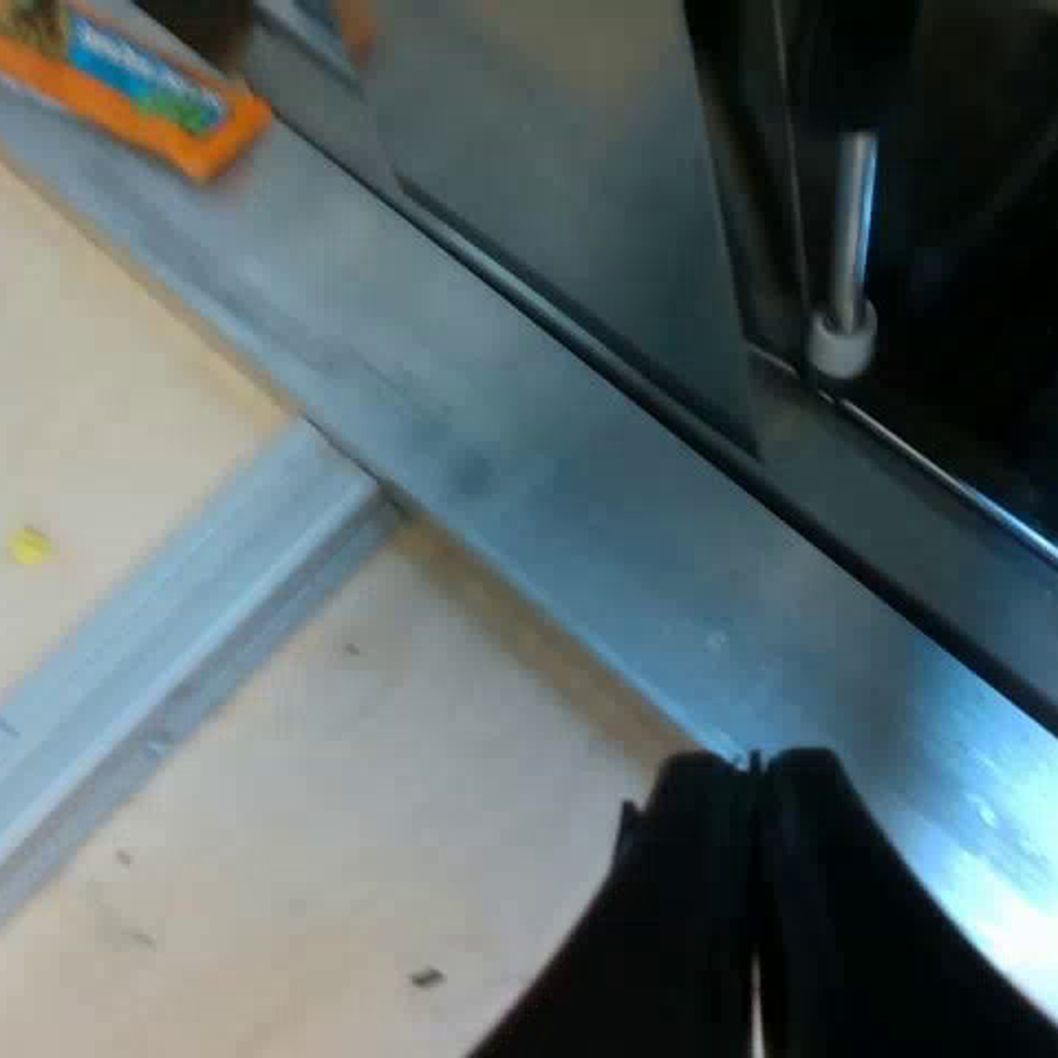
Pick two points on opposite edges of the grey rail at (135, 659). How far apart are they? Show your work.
Actual size ≈ 3.7 cm
Endpoints: (91, 615), (196, 721)
Size in the image = sqrt((196 - 91)^2 + (721 - 615)^2) = 149 px
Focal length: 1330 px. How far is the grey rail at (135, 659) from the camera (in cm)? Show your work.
Distance = focal length * actual size / size in the image = 1330 * 3.7 / 149 = 33.0 cm
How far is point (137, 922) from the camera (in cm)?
33.1
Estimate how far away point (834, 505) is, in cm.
29.9
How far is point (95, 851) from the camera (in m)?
0.336
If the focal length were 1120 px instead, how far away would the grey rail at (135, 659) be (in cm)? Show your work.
Distance = focal length * actual size / size in the image = 1120 * 3.7 / 149 = 27.8 cm
